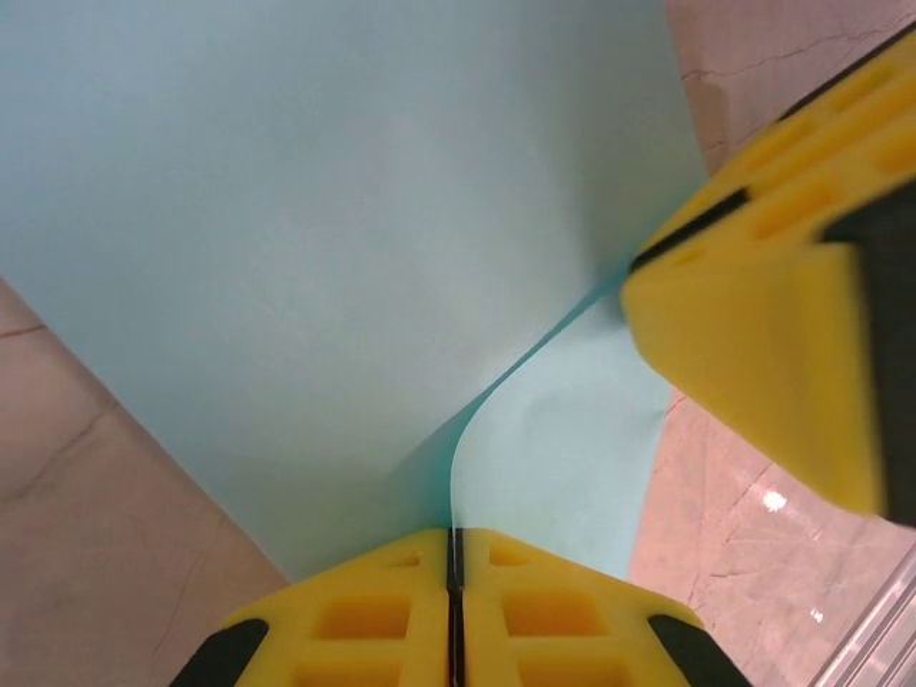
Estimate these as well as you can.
Is the folded turquoise paper sheet @ (331, 244) on the gripper's line, within 3 centimeters? Answer: no
At what distance from the camera does the folded turquoise paper sheet @ (331, 244) appear? Answer: 7.3 centimeters
